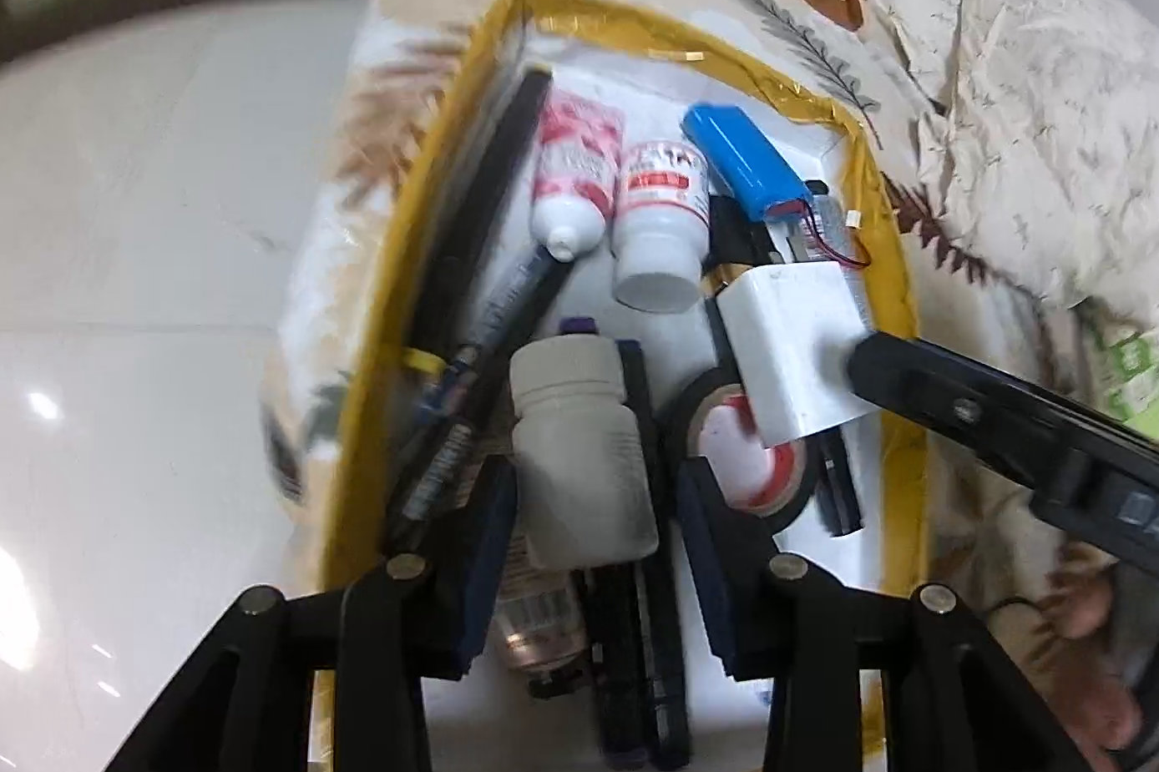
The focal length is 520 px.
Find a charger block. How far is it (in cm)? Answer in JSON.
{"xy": [793, 345], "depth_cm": 15.1}
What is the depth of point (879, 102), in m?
0.32
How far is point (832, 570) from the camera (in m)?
0.17
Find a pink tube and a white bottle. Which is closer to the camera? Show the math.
Pink tube: at (573, 179), depth ≈ 16.6 cm
White bottle: at (585, 438), depth ≈ 11.6 cm
Depths: 11.6 < 16.6
Closer to the camera: white bottle
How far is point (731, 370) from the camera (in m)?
0.17
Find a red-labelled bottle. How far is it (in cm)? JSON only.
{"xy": [660, 220], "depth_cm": 16.6}
